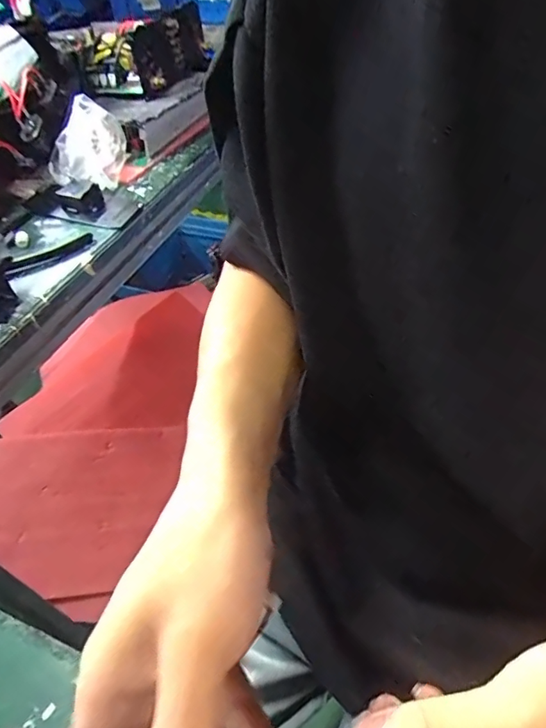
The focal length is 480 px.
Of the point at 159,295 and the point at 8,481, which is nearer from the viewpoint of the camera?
the point at 8,481

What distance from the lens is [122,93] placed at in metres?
0.582

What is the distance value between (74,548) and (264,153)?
71.5cm

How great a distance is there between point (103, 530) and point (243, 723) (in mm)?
653

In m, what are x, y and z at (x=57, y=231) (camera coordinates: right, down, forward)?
(-0.235, -0.145, 0.522)

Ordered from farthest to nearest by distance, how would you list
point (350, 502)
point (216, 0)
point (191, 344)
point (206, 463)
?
point (216, 0) > point (191, 344) > point (350, 502) > point (206, 463)

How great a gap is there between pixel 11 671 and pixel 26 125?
0.508 m

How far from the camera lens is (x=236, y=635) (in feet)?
0.584

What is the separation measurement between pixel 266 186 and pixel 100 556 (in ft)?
2.225

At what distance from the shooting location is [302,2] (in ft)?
0.706

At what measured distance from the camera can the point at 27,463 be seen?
2.765ft

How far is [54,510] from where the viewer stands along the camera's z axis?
81.0 cm

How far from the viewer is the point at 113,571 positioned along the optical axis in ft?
2.413

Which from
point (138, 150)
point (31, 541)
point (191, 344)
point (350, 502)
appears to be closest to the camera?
point (350, 502)

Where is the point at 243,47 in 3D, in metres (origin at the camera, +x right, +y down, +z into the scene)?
(-0.015, -0.158, 0.239)

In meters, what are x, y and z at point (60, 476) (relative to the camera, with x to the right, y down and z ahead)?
(-0.370, 0.196, 0.837)

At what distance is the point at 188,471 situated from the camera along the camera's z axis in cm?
23.7

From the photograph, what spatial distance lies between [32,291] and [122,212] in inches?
5.49

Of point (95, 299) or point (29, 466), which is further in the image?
point (29, 466)

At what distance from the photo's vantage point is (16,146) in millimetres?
537

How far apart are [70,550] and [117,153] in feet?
1.944

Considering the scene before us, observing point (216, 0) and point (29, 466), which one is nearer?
point (29, 466)

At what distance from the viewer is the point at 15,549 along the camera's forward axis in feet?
2.538
